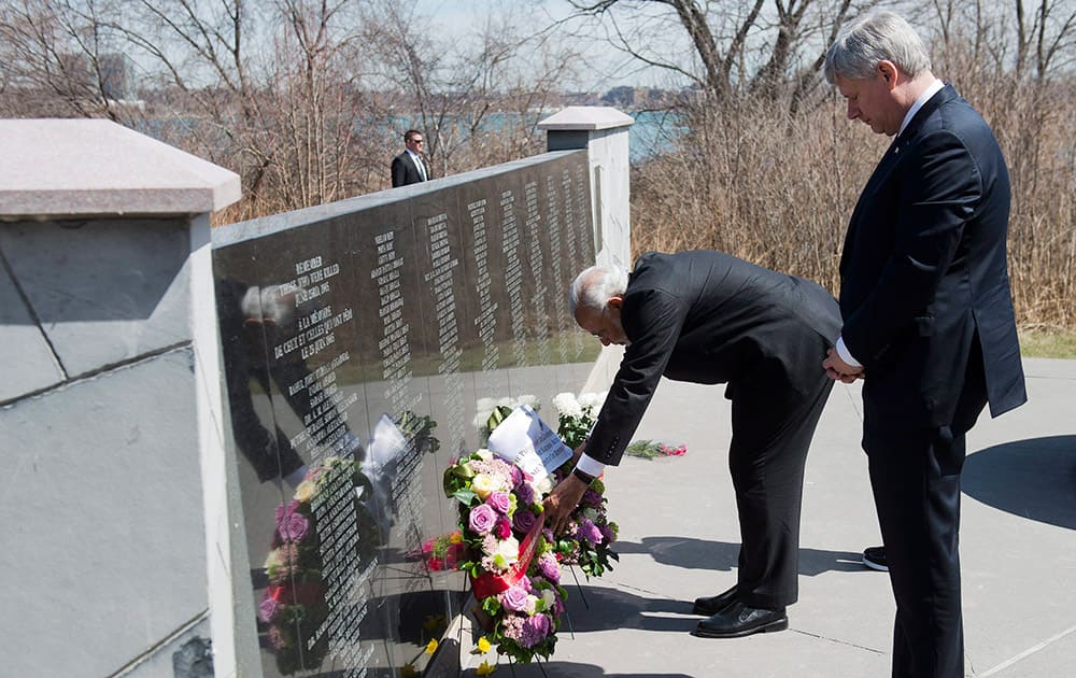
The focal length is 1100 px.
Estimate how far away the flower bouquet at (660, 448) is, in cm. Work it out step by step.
Endpoints: (628, 447), (685, 454)
Actual size ≈ 34.8 cm
Size in pixels = √((685 − 628)² + (454 − 447)²) = 57 px
Depth = focal length × actual size ÷ size in pixels = 1100 × 34.8 ÷ 57 = 671.6 cm
